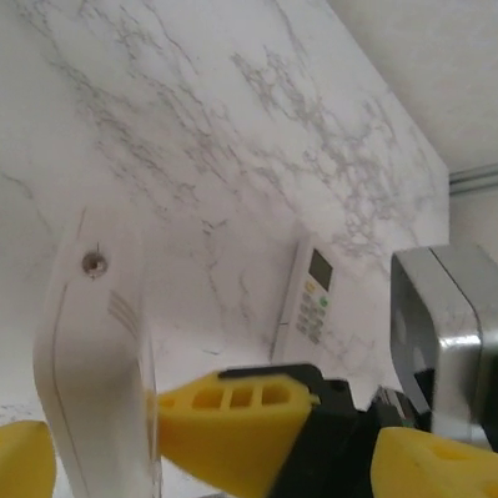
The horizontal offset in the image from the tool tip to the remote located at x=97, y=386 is 2.2 cm left.
